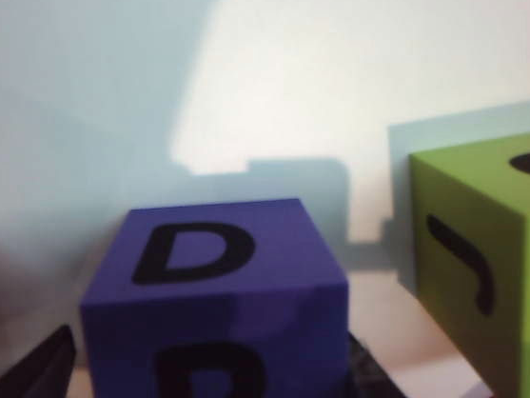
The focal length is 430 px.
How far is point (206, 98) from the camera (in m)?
0.119
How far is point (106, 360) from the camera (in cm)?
8.3
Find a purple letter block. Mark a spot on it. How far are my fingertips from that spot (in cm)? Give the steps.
Where the fingertips would meet: at (203, 344), depth ~ 9.5 cm
Purple letter block: at (210, 274), depth ~ 8.7 cm
Forward = object depth - fingertip depth = 8.7 - 9.5 = -0.8 cm
Right of the fingertips ~ 0.2 cm
Down from the fingertips ~ -1.7 cm
Distance = sqrt(forward**2 + right**2 + down**2) = sqrt((-0.8)**2 + 0.2**2 + (-1.7)**2) = 1.9 cm
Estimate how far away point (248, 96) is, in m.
0.120
